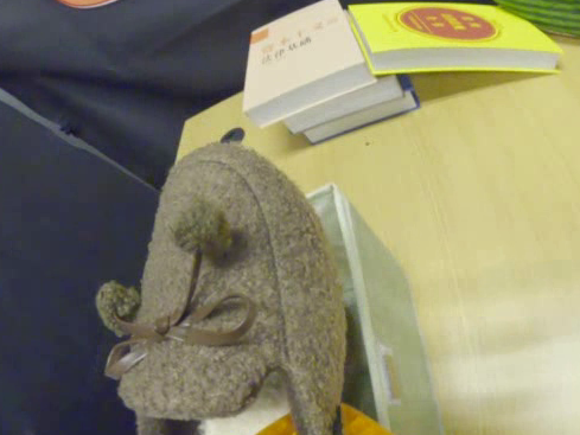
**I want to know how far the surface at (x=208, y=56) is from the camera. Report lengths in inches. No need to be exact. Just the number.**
28

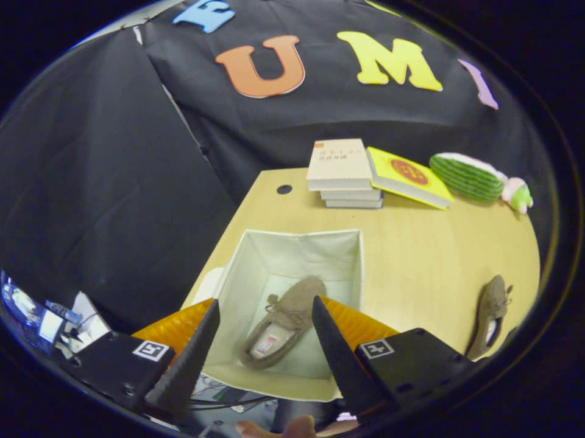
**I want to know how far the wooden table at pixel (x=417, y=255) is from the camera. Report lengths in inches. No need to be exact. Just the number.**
15

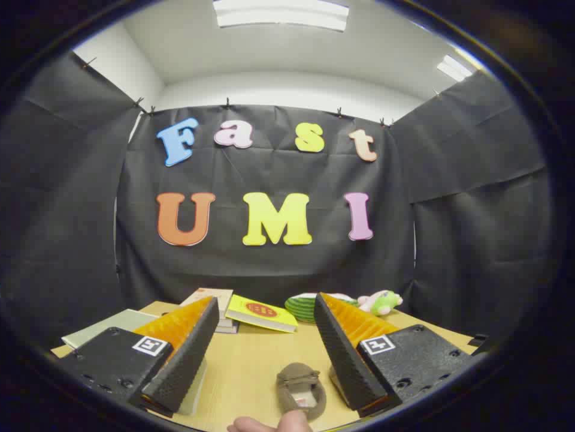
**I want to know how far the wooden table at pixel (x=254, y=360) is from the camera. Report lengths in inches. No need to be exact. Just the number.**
15

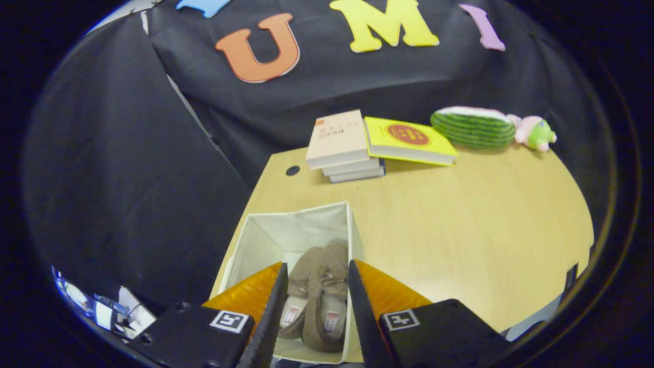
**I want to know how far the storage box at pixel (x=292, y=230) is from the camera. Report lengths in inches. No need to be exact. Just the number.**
14

